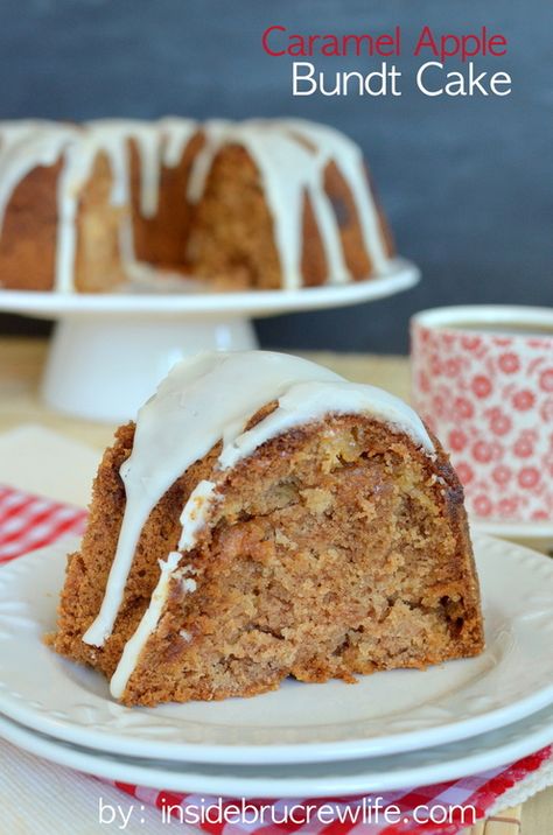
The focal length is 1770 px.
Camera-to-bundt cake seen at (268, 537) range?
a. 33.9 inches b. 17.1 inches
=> b
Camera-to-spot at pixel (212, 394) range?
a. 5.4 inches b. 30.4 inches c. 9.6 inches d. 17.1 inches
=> d
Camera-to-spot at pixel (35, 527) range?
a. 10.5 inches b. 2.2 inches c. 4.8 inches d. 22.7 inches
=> d
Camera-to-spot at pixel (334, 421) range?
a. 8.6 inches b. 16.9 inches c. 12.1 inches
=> b
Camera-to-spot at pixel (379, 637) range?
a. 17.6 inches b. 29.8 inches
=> a
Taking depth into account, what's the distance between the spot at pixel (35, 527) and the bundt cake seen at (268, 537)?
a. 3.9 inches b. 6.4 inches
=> b
